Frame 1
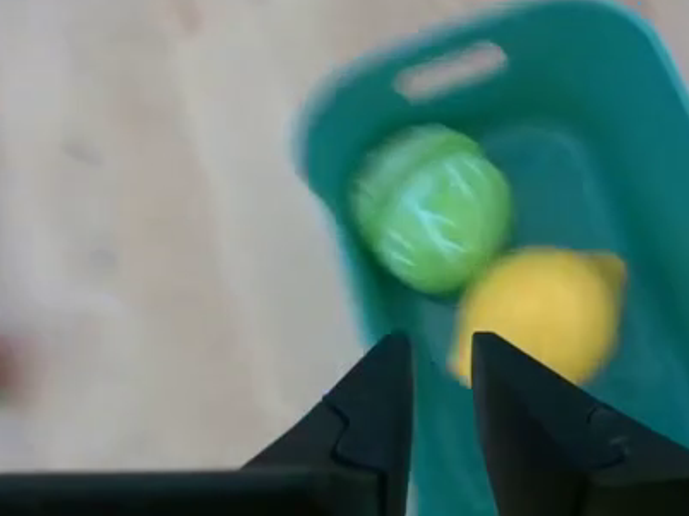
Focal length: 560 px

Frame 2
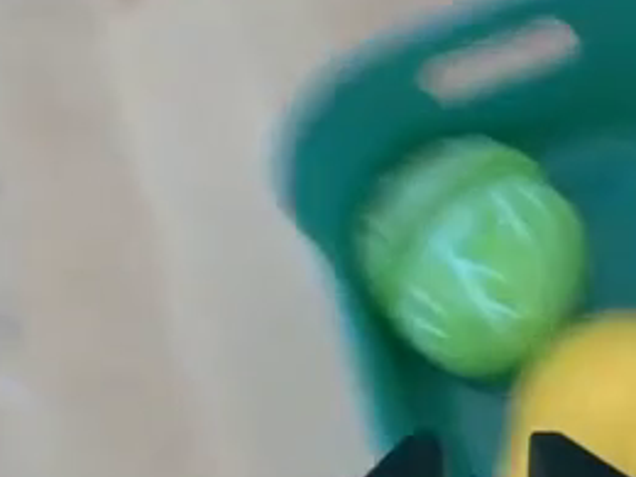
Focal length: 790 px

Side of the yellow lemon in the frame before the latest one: right.
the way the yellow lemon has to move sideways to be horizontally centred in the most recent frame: left.
